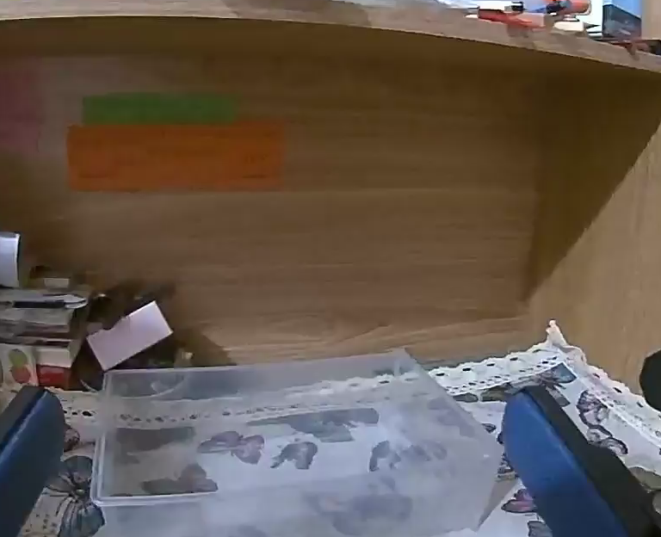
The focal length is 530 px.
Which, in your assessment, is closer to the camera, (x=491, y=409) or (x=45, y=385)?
(x=45, y=385)

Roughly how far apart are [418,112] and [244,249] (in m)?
0.231

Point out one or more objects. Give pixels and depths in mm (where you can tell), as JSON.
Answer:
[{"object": "shelf", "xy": [197, 15], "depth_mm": 252}, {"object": "clear plastic box", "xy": [284, 449]}]

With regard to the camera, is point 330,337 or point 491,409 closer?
point 491,409

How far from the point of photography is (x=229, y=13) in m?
0.256

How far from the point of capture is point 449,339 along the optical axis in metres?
0.629

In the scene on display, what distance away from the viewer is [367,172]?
0.539 meters

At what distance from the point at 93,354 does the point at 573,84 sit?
0.563 m

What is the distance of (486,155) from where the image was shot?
0.573 m

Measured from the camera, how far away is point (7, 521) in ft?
0.242

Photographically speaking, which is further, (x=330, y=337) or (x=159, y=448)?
(x=330, y=337)

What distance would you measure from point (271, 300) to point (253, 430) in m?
0.146

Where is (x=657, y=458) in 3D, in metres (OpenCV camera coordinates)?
(0.309, 0.179, 0.404)

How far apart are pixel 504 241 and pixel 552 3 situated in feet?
1.097

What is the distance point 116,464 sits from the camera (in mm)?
381

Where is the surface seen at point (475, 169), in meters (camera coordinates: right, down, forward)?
(0.165, -0.109, 0.574)

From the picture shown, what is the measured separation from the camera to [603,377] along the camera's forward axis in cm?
48.6

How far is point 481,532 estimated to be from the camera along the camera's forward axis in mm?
341
